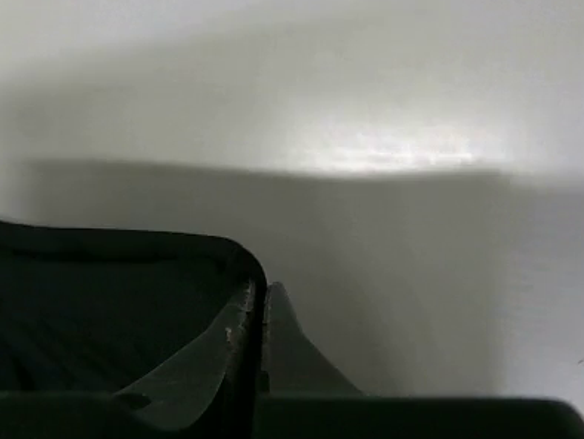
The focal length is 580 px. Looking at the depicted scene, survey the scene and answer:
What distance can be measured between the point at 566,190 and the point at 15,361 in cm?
33.4

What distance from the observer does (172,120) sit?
12.82 inches

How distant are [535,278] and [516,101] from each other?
0.072 meters

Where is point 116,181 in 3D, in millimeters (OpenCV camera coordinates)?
(-108, -23, 357)

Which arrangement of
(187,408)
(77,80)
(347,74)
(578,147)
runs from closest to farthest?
1. (187,408)
2. (578,147)
3. (347,74)
4. (77,80)

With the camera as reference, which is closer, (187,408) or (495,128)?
(187,408)

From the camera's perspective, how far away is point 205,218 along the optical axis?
1.067 ft

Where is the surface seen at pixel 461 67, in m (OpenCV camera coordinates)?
(0.070, -0.063, 0.241)

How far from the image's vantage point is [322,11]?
268 millimetres

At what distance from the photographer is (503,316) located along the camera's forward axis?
0.250 meters

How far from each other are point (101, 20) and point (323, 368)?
31.0 centimetres

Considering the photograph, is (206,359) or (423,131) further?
(423,131)

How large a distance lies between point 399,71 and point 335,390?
19.9 cm

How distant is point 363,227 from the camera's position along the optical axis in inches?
10.87

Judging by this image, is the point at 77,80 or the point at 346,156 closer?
the point at 346,156

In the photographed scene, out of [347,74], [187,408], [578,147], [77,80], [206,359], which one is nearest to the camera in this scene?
[187,408]

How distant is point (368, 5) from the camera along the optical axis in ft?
0.843

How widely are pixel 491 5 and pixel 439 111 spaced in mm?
46

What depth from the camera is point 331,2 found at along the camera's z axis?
0.871ft

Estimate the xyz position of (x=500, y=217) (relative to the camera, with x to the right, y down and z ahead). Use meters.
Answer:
(0.087, -0.001, 0.244)

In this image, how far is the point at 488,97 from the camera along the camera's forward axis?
238 mm

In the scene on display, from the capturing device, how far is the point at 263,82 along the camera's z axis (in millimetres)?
291

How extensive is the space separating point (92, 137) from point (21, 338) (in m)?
0.134
